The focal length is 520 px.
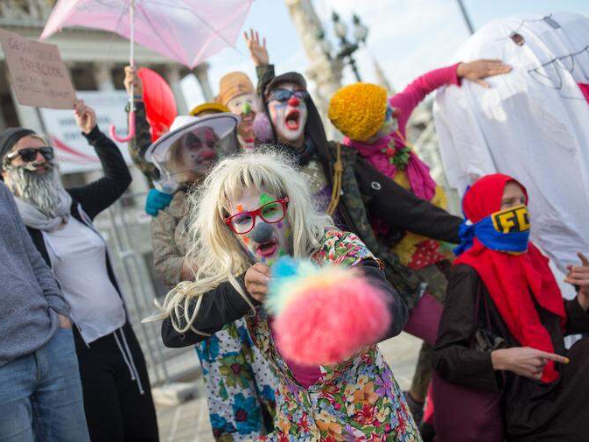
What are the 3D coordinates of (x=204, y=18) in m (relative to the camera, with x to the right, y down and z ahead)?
(-0.64, -1.42, 3.65)

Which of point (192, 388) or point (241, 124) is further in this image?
point (192, 388)

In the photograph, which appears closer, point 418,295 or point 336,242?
point 336,242

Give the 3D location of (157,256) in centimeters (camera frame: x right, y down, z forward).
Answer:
(-69, 18, 260)

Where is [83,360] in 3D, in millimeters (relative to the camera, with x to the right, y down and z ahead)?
(-1068, 705, 2622)

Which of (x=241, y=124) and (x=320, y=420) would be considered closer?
(x=320, y=420)

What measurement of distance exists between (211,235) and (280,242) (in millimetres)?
253

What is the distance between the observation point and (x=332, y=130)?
4524 millimetres

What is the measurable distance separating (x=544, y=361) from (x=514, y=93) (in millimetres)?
1661

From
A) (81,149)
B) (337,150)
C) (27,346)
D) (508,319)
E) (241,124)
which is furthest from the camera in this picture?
(81,149)

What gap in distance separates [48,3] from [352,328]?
29409 mm

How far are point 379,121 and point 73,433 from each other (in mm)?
2219

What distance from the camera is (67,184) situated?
24882 mm

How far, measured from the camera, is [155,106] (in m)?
3.79

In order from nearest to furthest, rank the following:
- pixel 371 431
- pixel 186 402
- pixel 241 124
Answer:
pixel 371 431 < pixel 241 124 < pixel 186 402

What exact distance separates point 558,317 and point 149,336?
5440 millimetres

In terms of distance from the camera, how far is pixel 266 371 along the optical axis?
2.53 meters

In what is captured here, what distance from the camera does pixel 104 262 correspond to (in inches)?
112

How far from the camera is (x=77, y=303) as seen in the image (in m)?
2.66

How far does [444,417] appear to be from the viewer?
2333mm

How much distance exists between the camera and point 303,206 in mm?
1709

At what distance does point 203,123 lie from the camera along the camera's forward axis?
8.73ft

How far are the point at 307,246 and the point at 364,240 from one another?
1054 mm
